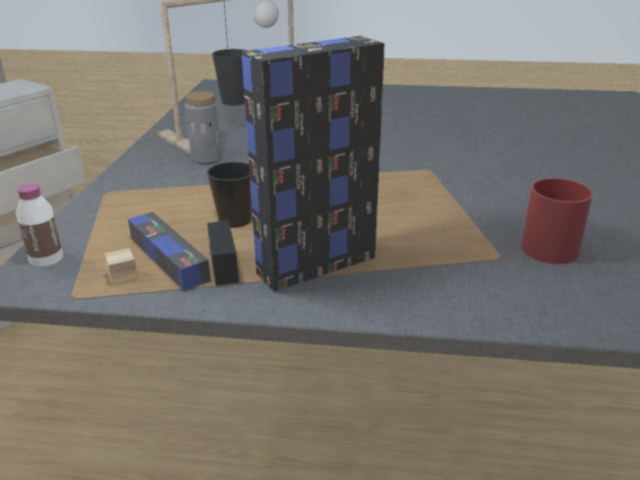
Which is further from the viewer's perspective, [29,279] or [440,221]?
[440,221]

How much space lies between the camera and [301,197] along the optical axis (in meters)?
0.842

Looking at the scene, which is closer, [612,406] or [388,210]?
[388,210]

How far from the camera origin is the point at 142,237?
971 mm

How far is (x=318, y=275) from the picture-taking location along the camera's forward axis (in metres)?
0.919

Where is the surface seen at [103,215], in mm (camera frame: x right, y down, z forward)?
(-381, -43, 1099)

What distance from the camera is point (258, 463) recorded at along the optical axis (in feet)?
5.021

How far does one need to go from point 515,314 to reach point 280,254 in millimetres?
329

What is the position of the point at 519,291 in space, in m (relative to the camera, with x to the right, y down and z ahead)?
(0.284, 0.073, 0.887)

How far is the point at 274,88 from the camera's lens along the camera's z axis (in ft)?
2.465

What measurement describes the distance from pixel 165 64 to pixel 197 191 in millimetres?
4220

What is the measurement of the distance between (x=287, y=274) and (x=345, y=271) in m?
0.097

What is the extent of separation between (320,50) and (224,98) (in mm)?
657

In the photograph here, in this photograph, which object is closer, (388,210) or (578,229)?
(578,229)

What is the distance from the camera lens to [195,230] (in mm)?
1049

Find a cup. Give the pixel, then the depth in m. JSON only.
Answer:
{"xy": [231, 192], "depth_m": 1.013}

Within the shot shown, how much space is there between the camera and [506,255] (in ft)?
3.198

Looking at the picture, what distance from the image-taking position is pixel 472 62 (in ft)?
16.605
